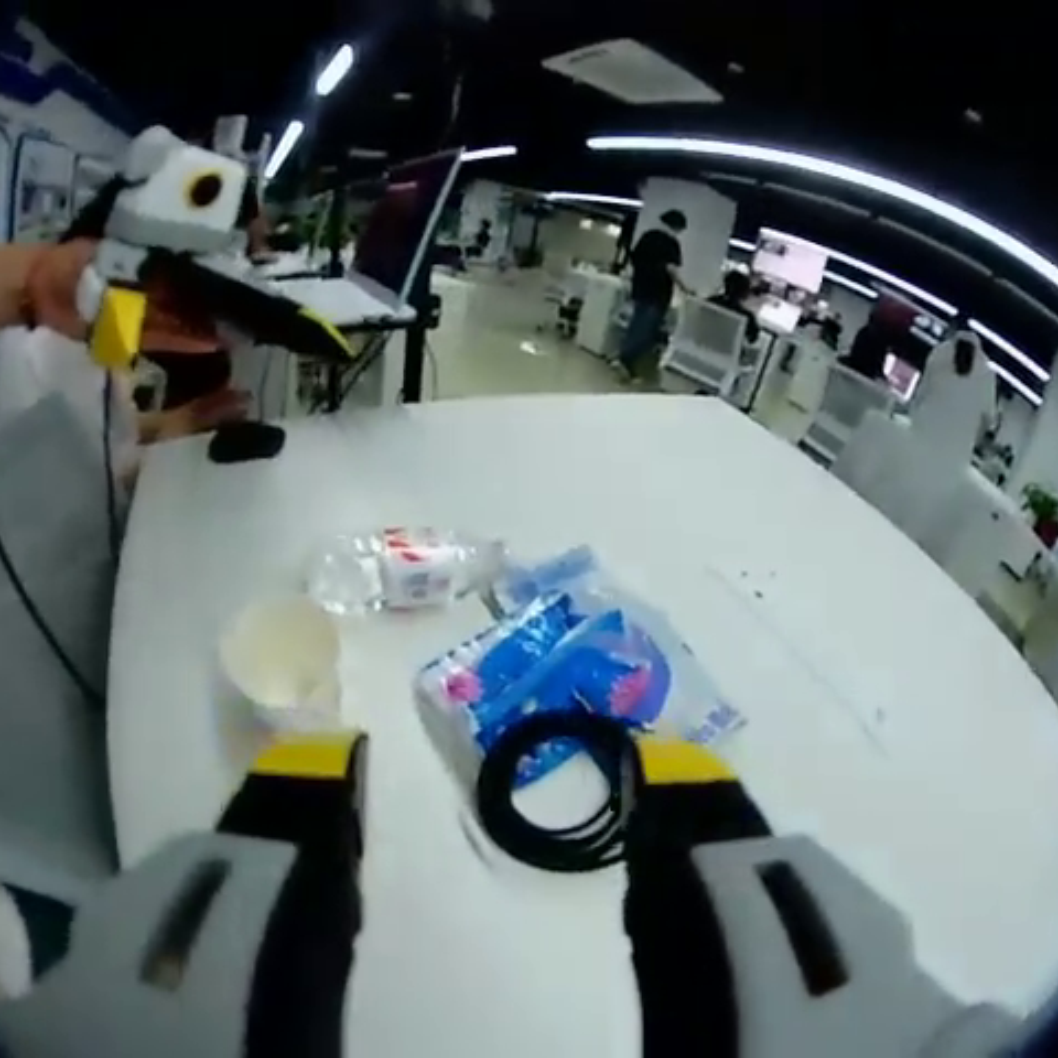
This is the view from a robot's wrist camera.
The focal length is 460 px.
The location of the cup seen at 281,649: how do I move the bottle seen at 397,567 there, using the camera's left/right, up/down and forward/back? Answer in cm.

Left by 5.2cm, down by 4.2cm, back by 9.0cm.

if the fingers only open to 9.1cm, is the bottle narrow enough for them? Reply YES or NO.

YES.

